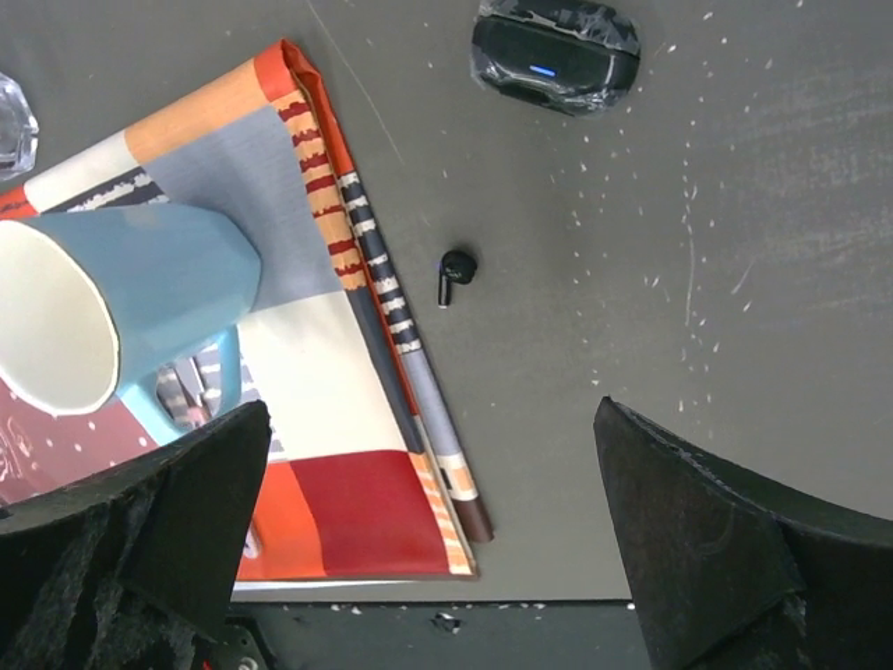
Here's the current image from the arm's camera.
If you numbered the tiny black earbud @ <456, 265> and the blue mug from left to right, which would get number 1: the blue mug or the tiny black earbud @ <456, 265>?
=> The blue mug
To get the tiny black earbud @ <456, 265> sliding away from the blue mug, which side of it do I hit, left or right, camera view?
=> Left
